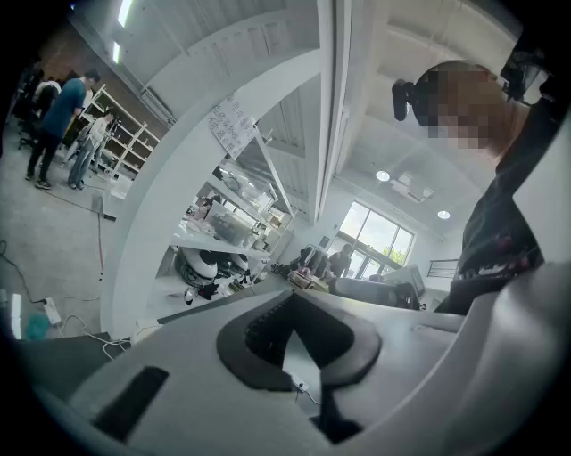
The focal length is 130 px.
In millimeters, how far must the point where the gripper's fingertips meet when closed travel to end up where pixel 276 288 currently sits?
3214

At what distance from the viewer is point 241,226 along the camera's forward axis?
1.46m

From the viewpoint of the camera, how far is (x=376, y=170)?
4496 mm

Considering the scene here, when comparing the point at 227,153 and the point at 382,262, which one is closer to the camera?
the point at 227,153

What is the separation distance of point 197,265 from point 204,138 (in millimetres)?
966

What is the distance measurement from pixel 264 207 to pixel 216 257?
30.01 inches

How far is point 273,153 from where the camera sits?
9.267 ft

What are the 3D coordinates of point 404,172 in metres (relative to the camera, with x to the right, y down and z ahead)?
(4.169, -1.935, 3.733)

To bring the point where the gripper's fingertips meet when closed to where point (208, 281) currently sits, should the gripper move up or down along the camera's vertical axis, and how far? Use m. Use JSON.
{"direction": "down", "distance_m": 0.435}

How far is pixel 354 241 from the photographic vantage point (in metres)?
5.50

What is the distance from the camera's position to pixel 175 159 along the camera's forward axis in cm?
40.4

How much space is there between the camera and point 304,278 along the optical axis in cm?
409.3

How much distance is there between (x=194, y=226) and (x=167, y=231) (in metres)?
0.56

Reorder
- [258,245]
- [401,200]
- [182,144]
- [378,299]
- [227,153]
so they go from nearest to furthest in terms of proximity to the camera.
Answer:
[378,299], [182,144], [227,153], [258,245], [401,200]

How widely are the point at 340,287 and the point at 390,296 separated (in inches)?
3.26

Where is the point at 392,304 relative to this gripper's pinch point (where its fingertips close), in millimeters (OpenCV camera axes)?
(144, 60, 41)

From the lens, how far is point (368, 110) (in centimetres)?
265.5

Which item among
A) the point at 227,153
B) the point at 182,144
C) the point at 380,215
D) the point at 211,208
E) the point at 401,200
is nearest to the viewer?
the point at 182,144

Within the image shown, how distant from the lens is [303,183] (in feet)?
11.77

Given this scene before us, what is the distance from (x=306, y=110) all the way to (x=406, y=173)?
4.72 m

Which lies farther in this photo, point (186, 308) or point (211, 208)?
point (211, 208)

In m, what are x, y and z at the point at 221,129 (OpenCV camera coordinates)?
(-0.301, -0.444, 0.503)

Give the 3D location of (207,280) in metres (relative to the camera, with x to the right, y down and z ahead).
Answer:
(-0.698, 0.478, 1.029)

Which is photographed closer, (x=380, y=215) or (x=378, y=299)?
(x=378, y=299)

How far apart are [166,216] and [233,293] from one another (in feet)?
5.40

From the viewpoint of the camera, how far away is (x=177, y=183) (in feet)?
1.53

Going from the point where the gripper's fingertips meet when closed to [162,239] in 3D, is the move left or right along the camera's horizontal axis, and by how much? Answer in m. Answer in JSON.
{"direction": "left", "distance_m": 0.606}
